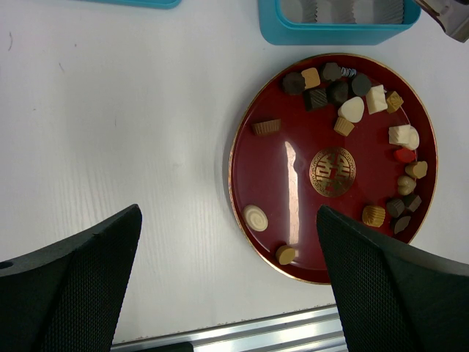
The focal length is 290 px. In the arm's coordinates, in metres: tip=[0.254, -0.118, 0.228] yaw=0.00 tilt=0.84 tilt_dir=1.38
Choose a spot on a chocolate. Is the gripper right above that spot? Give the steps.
Chocolate: at (294, 83)
Where the gripper would land: (195, 183)
Offset right in the picture ≈ 0.118 m
Offset up in the picture ≈ 0.121 m
Picture right, in the arm's axes = (cos(yaw), sin(yaw)) = (cos(0.00), sin(0.00)) = (1.000, 0.000)
Picture up, in the arm's axes = (-sin(yaw), cos(yaw)) = (0.000, 1.000)
Move = offset right * picture right + offset up * picture up = 0.118 * (1.000, 0.000) + 0.121 * (0.000, 1.000) = (0.118, 0.121) m
Goal = tip + move = (0.254, -0.118) + (0.118, 0.121) = (0.372, 0.003) m
Distance to move = sqrt(0.118^2 + 0.121^2) = 0.169 m
Lined up (within 0.02 m)? 0.169 >= 0.02, so no
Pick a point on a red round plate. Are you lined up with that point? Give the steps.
Red round plate: at (269, 165)
Where the gripper would land: (195, 183)
Offset right in the picture ≈ 0.095 m
Offset up in the picture ≈ 0.022 m
Picture right, in the arm's axes = (cos(yaw), sin(yaw)) = (cos(0.00), sin(0.00)) = (1.000, 0.000)
Picture up, in the arm's axes = (-sin(yaw), cos(yaw)) = (0.000, 1.000)
Move = offset right * picture right + offset up * picture up = 0.095 * (1.000, 0.000) + 0.022 * (0.000, 1.000) = (0.095, 0.022) m
Goal = tip + move = (0.254, -0.118) + (0.095, 0.022) = (0.349, -0.096) m
Distance to move = sqrt(0.095^2 + 0.022^2) = 0.098 m
Lined up (within 0.02 m)? 0.098 >= 0.02, so no
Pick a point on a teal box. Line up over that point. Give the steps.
Teal box: at (279, 31)
Where the gripper would land: (195, 183)
Offset right in the picture ≈ 0.095 m
Offset up in the picture ≈ 0.177 m
Picture right, in the arm's axes = (cos(yaw), sin(yaw)) = (cos(0.00), sin(0.00)) = (1.000, 0.000)
Picture up, in the arm's axes = (-sin(yaw), cos(yaw)) = (0.000, 1.000)
Move = offset right * picture right + offset up * picture up = 0.095 * (1.000, 0.000) + 0.177 * (0.000, 1.000) = (0.095, 0.177) m
Goal = tip + move = (0.254, -0.118) + (0.095, 0.177) = (0.349, 0.059) m
Distance to move = sqrt(0.095^2 + 0.177^2) = 0.201 m
Lined up before moving (within 0.02 m)? 0.201 >= 0.02, so no
